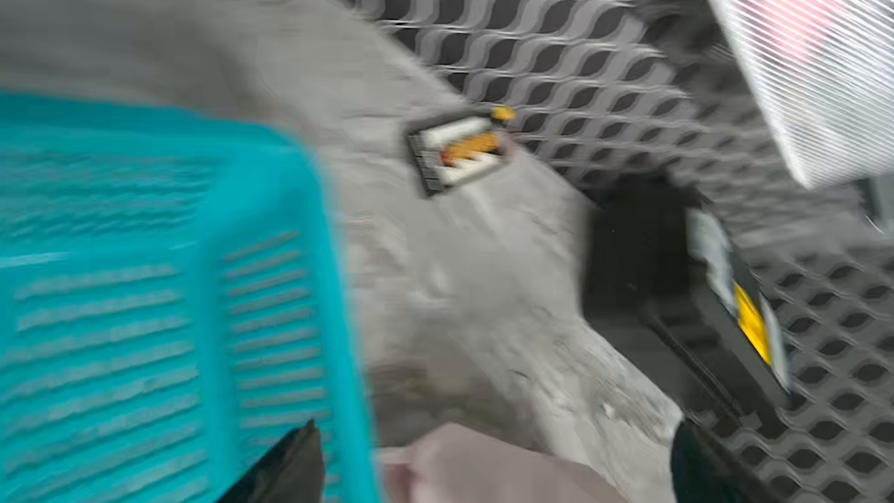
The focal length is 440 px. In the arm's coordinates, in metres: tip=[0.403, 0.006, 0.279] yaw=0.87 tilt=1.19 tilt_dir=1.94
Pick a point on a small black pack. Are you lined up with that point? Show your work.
Small black pack: pixel (460, 151)
Spot straight below the gripper: (138, 452)
Gap right in the image ≈ 0.207 m
Gap up in the image ≈ 0.282 m
Image right, in the arm's axes = (cos(yaw), sin(yaw)) = (cos(0.87), sin(0.87)) = (0.645, 0.764)
Image up, in the arm's axes = (-sin(yaw), cos(yaw)) = (-0.764, 0.645)
Move = gap right × image right + gap up × image up = 0.207 × (0.645, 0.764) + 0.282 × (-0.764, 0.645) = (-0.082, 0.340) m
New position = tip + move = (0.403, 0.006) + (-0.082, 0.340) = (0.321, 0.346) m
Distance to move = √((-0.082)² + 0.340²) = 0.350 m
Lined up (within 0.02 m)? 0.350 ≥ 0.02, so no
